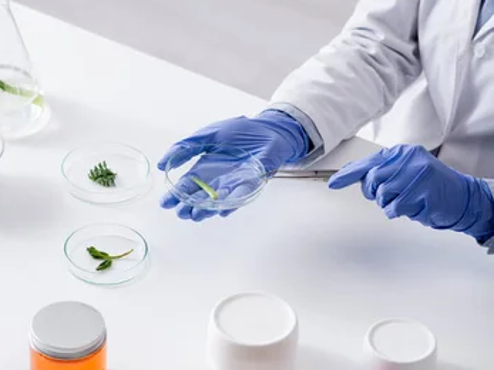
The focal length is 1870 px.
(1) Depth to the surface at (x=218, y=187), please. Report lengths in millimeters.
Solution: 1794 millimeters.
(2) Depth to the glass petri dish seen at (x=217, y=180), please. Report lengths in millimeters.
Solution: 1802 millimeters.
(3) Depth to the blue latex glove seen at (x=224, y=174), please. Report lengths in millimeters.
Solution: 1808 millimeters.
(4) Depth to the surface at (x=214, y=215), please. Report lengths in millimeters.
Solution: 1789 millimeters.
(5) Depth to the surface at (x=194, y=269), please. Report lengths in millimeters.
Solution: 1727 millimeters.
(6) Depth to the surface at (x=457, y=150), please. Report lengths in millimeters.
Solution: 2027 millimeters.
